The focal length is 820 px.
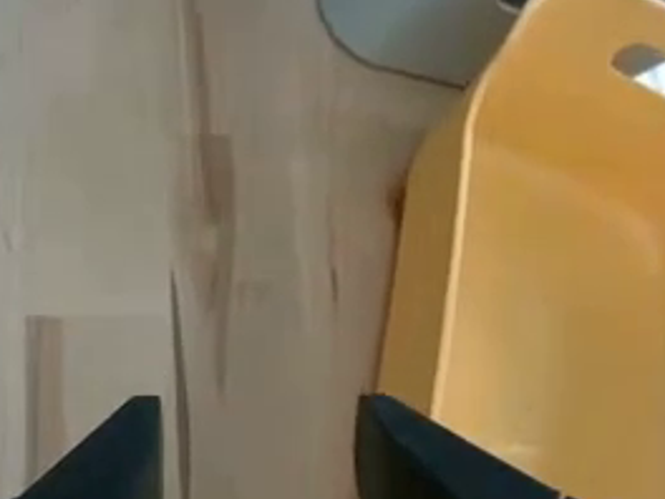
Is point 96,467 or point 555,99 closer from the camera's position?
point 96,467

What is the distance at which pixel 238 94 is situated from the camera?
0.279 meters

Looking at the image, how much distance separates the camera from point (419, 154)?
0.927ft

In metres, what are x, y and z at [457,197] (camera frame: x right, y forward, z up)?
(0.033, 0.234, 0.014)

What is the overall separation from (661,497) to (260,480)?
147mm

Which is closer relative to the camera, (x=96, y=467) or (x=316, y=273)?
(x=96, y=467)

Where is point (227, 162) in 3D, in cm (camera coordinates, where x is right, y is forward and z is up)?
(-3.5, 26.8, 2.8)

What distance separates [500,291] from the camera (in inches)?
11.66

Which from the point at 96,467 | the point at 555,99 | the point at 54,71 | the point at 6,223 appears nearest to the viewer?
the point at 96,467

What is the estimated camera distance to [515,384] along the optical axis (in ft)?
0.941

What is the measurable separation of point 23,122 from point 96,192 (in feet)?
0.101

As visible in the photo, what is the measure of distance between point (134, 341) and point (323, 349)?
6.1cm

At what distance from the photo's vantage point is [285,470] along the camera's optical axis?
0.241 m

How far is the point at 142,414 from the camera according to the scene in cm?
9.7

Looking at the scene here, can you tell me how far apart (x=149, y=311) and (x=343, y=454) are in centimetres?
7.4

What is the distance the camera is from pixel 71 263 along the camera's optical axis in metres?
0.231

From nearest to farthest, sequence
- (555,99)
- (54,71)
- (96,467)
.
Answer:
1. (96,467)
2. (54,71)
3. (555,99)

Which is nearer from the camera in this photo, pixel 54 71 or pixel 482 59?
pixel 54 71

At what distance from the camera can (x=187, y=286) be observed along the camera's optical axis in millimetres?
246

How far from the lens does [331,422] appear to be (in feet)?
0.830

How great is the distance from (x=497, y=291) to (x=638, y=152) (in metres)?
0.069

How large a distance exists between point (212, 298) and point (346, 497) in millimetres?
73

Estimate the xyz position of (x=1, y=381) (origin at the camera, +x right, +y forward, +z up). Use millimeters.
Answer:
(-90, 211, -36)
